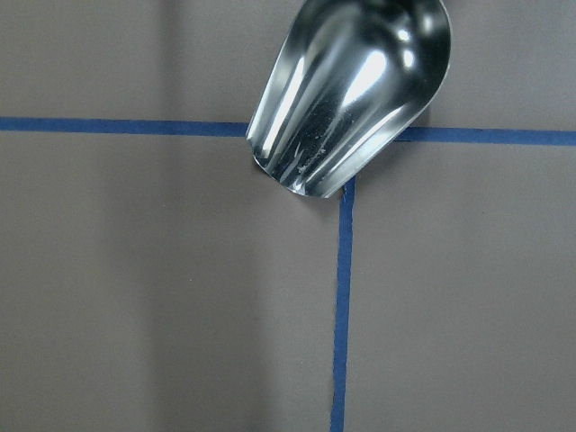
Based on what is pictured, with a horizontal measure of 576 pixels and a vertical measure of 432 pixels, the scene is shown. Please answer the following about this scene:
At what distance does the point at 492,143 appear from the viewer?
0.955ft

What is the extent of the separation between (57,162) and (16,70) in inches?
2.83

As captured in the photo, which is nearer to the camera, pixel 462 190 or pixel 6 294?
pixel 462 190

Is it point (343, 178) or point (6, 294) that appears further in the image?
point (6, 294)

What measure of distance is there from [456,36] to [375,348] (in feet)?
0.751

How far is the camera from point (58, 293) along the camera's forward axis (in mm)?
315

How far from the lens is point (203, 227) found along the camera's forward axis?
30.6 centimetres

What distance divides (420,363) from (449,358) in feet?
0.070

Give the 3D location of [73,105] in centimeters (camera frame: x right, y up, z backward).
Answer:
(-15.7, 7.9, -30.2)

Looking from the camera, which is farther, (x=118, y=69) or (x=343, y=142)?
(x=118, y=69)

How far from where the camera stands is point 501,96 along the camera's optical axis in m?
0.288

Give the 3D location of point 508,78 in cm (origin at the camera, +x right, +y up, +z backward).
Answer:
(15.2, 9.4, -28.7)

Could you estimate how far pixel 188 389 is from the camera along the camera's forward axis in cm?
31.8

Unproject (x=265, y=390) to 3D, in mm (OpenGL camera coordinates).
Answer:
(-18, -133, -316)

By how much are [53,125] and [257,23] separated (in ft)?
0.543

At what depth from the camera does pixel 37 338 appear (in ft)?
1.047

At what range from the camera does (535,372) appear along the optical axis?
30.5 centimetres

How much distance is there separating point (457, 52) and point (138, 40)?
8.82 inches

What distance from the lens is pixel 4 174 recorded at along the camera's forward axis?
12.15 inches

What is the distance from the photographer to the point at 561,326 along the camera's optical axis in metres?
0.301

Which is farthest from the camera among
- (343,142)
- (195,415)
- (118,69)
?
(195,415)

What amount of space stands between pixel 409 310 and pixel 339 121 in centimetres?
14.6

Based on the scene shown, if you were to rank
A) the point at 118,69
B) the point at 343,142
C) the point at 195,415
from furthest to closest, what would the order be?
the point at 195,415 → the point at 118,69 → the point at 343,142
